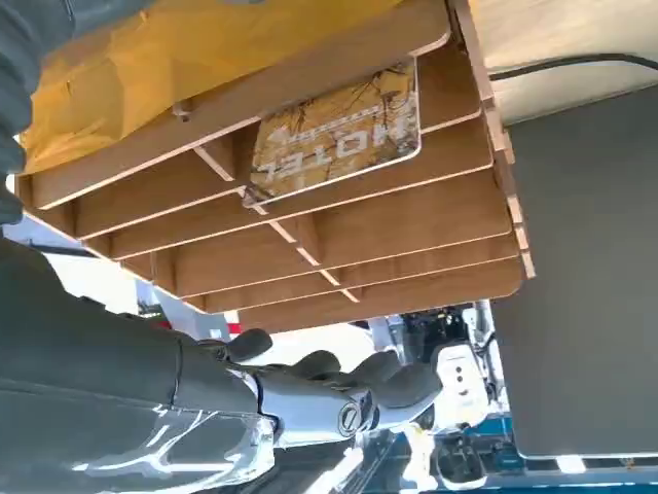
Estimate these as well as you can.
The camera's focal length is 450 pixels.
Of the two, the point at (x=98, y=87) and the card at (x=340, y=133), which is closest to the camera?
The card at (x=340, y=133) is closer to the camera.

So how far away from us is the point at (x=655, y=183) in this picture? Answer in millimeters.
Around 282 mm.

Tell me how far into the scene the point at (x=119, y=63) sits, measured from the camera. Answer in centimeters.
Around 18.0 cm.

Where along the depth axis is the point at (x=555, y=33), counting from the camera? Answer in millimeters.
Its depth is about 262 mm.

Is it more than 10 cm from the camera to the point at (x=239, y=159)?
Yes

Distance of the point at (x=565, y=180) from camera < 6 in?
No

